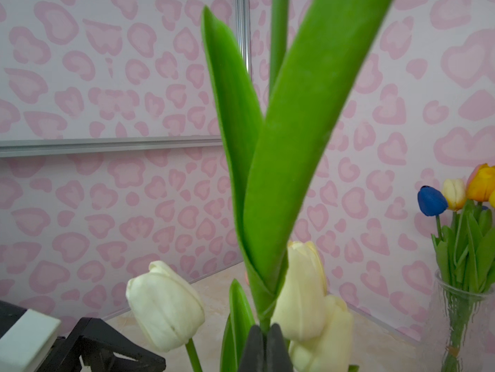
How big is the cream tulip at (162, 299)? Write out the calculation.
Actual size ≈ 4.0 cm
Opposite edges: (146, 273), (187, 341)
Apparent size = √((187 - 146)² + (341 - 273)²) = 79 px
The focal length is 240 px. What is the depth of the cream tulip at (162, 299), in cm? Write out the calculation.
Depth = focal length × actual size / apparent size = 240 × 4.0 / 79 = 12.2 cm
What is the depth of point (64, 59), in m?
0.513
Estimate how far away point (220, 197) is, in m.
0.820
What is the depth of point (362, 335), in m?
0.505
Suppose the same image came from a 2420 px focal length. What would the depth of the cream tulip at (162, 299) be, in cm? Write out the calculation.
Depth = focal length × actual size / apparent size = 2420 × 4.0 / 79 = 122.5 cm
